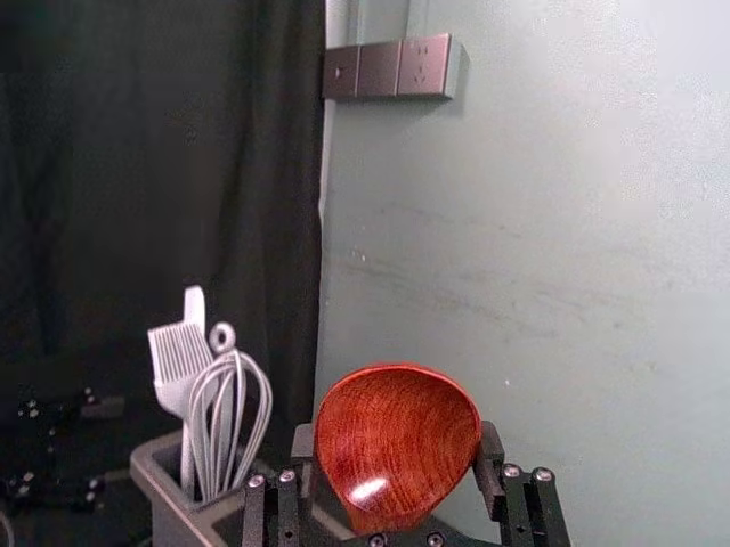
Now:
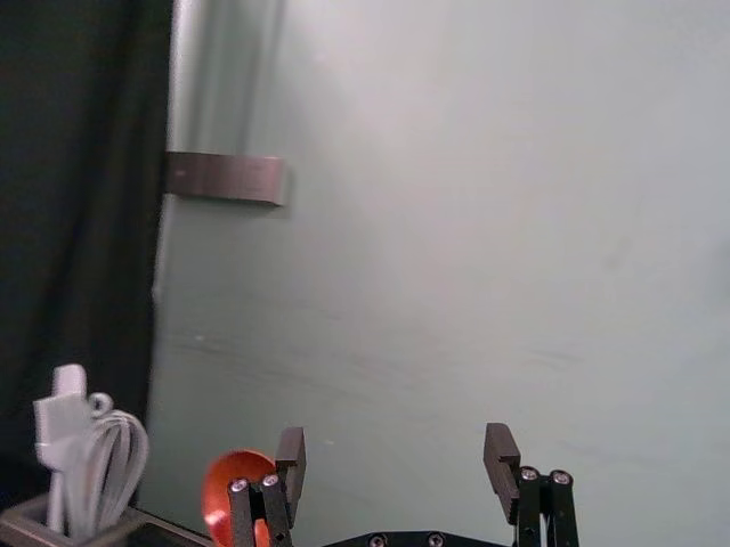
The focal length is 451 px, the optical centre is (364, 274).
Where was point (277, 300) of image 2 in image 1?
[447, 215]
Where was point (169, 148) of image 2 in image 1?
[328, 45]
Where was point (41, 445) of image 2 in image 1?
[157, 384]
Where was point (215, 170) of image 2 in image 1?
[373, 63]
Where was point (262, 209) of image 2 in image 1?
[429, 104]
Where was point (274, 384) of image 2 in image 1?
[443, 311]
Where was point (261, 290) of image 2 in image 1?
[429, 203]
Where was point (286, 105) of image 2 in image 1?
out of view
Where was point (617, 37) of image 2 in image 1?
out of view
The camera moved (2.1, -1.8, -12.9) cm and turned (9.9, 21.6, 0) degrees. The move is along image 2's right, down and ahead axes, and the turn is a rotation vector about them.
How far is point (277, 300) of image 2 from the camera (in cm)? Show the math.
Same point in image 1: (447, 215)
Lens distortion: small
With the camera's turn undone = (447, 215) rotated by (-9.9, -21.6, 0) degrees = (275, 294)
Shift in y = 294 − 300 = -6 px, too small to triangulate
Estimated depth ≈ 88.5 cm
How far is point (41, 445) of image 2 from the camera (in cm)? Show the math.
Same point in image 1: (157, 384)
Lens distortion: small
With the camera's turn undone = (157, 384) rotated by (-9.9, -21.6, 0) degrees = (-138, 525)
Shift in x = -138 − 41 = -179 px
Pixels from centre = -138 − 364 = -502 px
Depth = (focal length × move right − pixels from centre × move ahead) / shift = (451 × 2.1 − (-502) × (-12.9)) / (-179) = (947.1 − 6475.8) / (-179) = -5528.7 / (-179) = 30.9 cm
